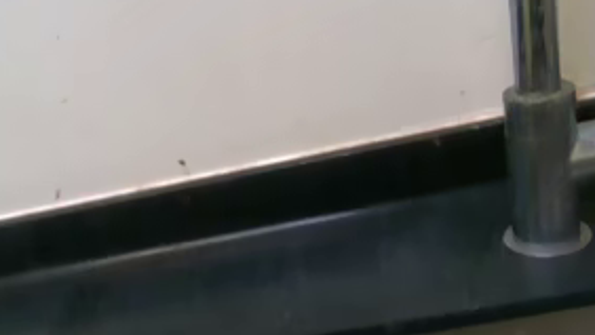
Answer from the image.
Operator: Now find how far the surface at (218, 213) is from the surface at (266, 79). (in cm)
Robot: 10.1
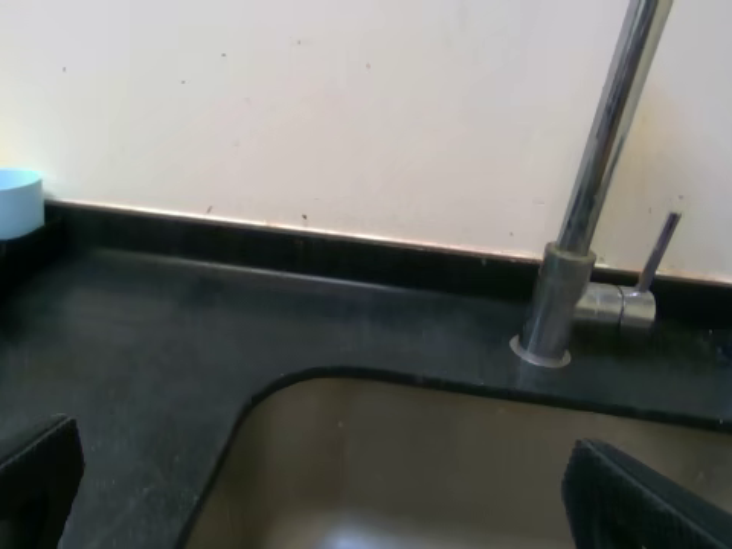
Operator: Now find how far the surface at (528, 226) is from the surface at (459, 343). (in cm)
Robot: 13.7
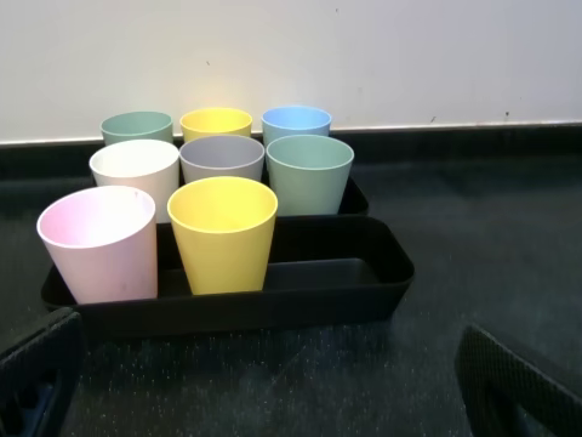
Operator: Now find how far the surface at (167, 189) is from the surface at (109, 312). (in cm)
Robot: 12.3
